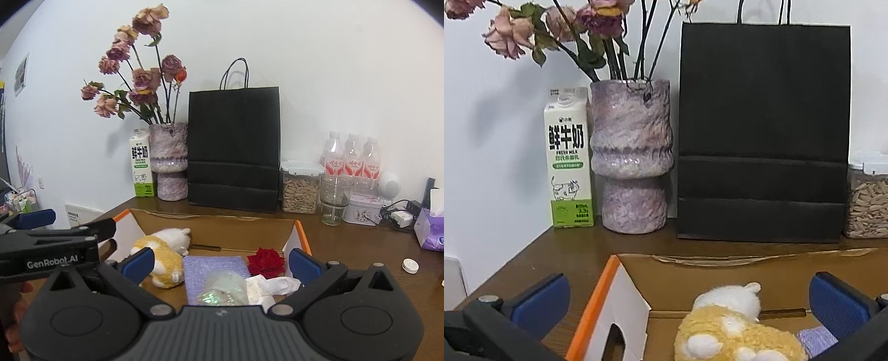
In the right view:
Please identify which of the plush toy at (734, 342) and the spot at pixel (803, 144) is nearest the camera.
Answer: The plush toy at (734, 342).
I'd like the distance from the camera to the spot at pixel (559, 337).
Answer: 336 mm.
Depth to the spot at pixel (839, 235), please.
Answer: 527 mm.
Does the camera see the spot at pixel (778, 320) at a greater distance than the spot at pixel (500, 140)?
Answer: Nope.
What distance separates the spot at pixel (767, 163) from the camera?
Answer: 535 mm.
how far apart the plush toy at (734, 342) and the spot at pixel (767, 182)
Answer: 327 mm.
